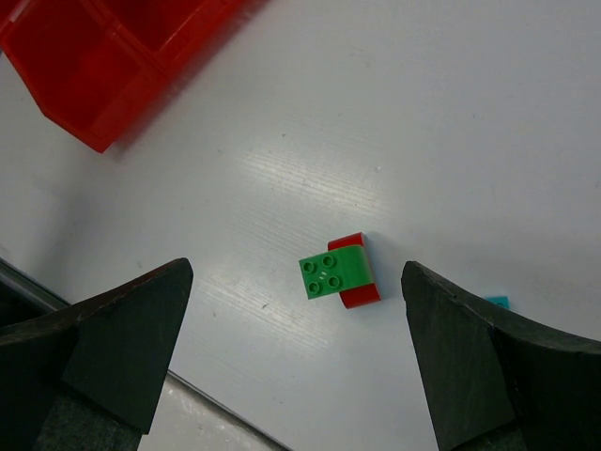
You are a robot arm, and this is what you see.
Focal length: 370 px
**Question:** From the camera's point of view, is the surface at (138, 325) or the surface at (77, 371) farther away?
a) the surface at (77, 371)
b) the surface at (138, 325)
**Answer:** b

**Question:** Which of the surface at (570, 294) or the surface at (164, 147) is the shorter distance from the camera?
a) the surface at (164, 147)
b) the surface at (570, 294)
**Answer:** b

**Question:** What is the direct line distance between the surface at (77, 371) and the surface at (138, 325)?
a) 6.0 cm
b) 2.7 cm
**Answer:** b

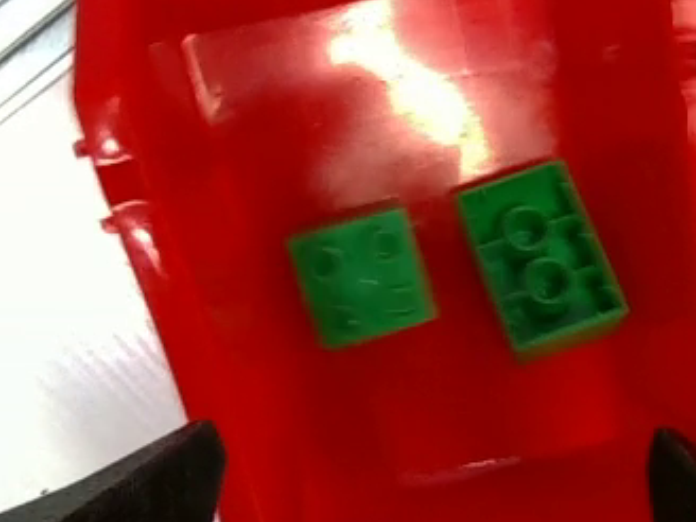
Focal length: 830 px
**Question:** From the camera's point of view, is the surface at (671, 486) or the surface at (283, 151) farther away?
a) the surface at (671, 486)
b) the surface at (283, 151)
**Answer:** b

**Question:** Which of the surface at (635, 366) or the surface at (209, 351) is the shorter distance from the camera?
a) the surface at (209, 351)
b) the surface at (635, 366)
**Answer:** a

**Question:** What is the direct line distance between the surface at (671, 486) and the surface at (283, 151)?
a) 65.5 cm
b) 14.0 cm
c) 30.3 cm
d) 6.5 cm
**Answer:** b

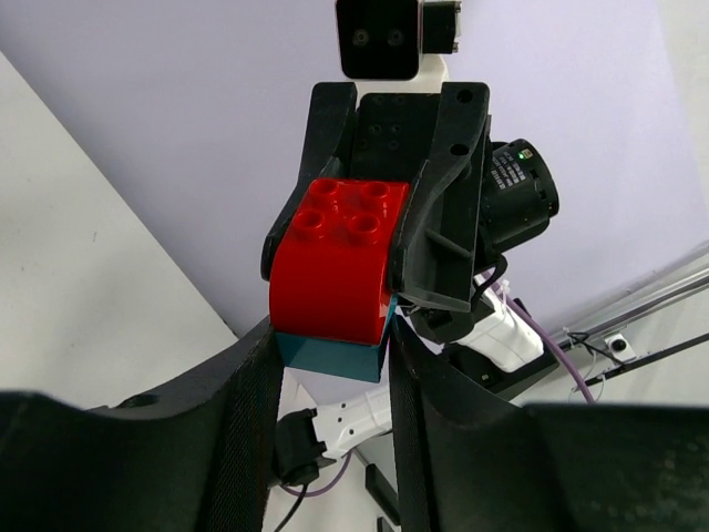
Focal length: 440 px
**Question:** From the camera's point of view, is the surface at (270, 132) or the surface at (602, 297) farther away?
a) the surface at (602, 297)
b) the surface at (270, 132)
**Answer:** a

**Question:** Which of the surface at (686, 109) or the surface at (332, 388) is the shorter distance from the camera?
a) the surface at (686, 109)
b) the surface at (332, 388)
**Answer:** a

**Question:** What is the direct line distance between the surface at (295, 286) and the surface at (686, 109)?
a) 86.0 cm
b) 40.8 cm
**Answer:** a

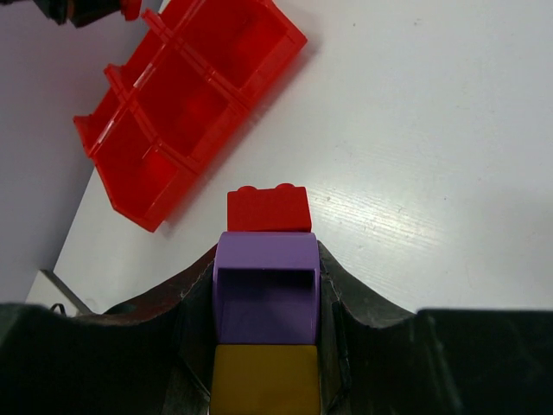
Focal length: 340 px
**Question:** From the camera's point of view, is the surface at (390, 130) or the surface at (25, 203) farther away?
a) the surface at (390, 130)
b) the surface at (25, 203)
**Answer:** b

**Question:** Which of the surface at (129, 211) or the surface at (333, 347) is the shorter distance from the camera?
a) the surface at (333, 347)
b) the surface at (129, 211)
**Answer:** a

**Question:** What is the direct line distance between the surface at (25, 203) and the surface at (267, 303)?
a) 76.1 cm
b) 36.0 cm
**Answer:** a

